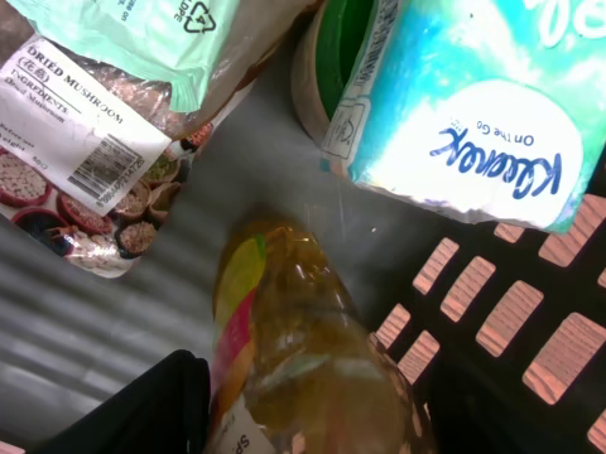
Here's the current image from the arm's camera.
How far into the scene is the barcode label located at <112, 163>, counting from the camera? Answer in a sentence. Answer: The distance between the lens and the barcode label located at <112, 163> is 136 mm.
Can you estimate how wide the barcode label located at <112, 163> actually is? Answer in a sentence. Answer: The physical width of the barcode label located at <112, 163> comes out to 15 mm.
